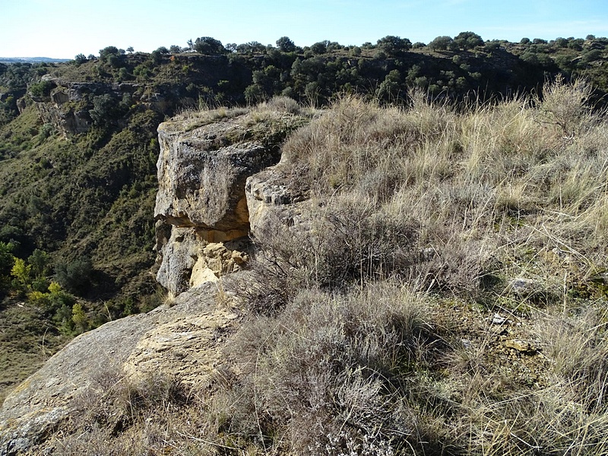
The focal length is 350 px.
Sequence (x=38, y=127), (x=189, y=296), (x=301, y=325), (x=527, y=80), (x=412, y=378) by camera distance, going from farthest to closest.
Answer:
(x=38, y=127), (x=527, y=80), (x=189, y=296), (x=301, y=325), (x=412, y=378)

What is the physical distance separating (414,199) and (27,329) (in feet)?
76.6

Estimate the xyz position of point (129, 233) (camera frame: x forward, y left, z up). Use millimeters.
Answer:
(25500, 12661, -414)

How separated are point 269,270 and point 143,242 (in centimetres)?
2481

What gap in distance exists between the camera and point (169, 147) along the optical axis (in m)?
7.48

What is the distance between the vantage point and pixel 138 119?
103ft

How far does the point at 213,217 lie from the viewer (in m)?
6.37

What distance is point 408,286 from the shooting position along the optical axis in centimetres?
227

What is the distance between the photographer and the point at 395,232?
2.82 meters

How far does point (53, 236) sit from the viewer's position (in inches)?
1109

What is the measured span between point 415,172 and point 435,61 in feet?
93.9

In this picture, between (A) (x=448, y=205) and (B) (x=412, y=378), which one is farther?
(A) (x=448, y=205)

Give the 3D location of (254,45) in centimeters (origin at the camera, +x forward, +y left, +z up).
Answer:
(4062, 567, 2114)

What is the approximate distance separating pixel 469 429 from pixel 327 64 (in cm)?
3257

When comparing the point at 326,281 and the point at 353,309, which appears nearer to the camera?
the point at 353,309

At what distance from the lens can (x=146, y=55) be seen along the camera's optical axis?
38.3 meters

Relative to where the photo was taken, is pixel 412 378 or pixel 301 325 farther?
pixel 301 325

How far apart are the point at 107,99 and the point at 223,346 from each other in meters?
35.9

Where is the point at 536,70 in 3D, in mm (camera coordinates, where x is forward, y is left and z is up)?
(24328, -16079, 10921)

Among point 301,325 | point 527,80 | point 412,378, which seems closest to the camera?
point 412,378

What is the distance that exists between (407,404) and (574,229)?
196 cm

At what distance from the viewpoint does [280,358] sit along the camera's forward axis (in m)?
1.87

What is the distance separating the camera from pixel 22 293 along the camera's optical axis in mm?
24844
